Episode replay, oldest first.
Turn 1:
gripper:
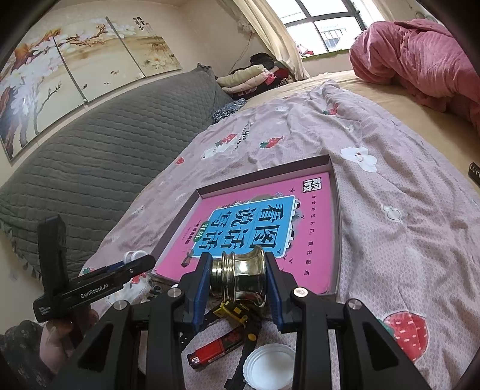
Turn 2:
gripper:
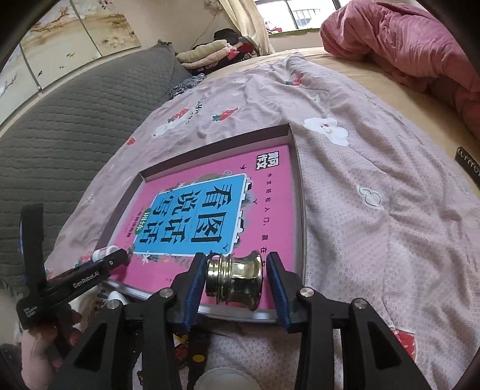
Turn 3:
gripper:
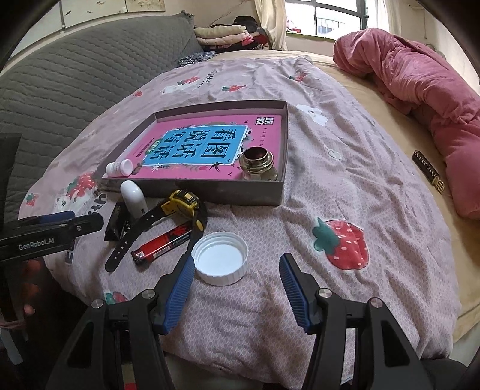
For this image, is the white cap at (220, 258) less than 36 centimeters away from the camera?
yes

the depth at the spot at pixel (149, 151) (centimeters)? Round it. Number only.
30

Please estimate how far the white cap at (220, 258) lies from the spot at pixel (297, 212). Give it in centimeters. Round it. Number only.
9

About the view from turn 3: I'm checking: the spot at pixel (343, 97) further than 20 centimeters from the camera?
yes

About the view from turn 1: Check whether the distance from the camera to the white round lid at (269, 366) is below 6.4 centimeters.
no

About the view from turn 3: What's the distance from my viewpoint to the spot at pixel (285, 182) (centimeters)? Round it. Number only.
21

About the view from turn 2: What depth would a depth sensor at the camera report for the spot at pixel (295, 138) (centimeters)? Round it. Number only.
25

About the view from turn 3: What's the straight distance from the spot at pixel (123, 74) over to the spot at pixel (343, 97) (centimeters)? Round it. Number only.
105

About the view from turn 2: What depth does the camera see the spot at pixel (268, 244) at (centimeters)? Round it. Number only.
16

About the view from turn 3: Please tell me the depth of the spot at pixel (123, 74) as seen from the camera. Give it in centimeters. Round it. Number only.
65

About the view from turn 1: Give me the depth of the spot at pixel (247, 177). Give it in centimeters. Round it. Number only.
36

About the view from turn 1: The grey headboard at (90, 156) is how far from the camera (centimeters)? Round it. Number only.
62

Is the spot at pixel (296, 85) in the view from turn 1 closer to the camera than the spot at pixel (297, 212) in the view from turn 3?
no

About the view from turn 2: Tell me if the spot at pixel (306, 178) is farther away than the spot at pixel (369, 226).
yes

